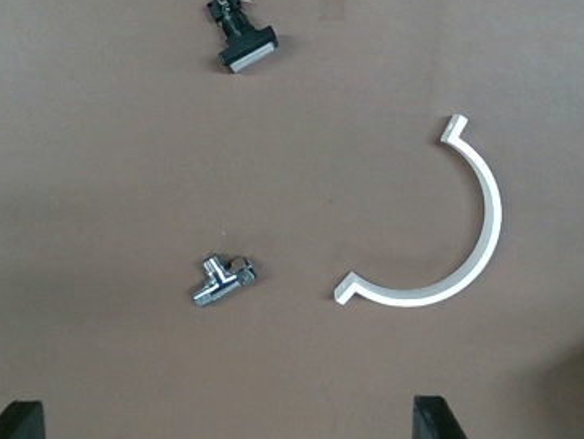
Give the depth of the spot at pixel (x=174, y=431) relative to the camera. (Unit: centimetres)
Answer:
58.8 cm
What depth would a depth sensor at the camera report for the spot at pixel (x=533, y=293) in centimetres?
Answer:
57.6 cm
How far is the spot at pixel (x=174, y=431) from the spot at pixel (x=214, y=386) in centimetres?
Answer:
5.8 cm
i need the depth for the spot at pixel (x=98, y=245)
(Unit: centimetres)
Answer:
55.6 cm
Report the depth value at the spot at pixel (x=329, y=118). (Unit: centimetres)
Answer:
54.3 cm
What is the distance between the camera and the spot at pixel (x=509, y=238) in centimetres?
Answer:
56.7 cm
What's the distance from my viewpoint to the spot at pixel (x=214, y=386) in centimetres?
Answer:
58.2 cm
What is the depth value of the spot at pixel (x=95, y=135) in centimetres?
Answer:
54.0 cm
